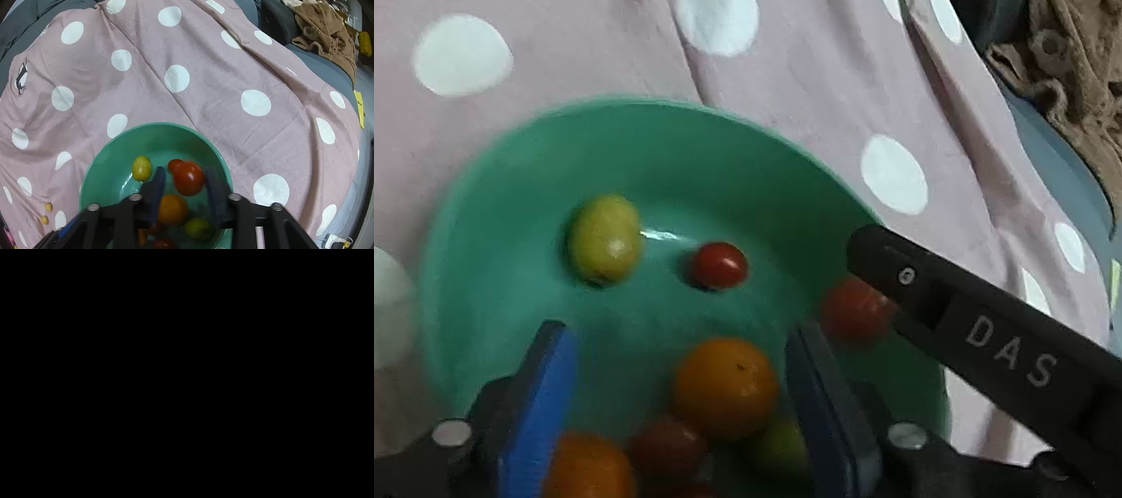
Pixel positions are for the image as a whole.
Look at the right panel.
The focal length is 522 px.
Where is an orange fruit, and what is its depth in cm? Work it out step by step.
Position in the image: (725, 386)
Edges: (695, 430), (757, 347)
Apparent size = √((757 - 695)² + (430 - 347)²) = 104 px
Actual size ≈ 4.3 cm
Distance = focal length × actual size / apparent size = 522 × 4.3 / 104 = 21.6 cm
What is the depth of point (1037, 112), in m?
0.813
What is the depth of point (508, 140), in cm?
18.2
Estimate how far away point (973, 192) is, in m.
0.415
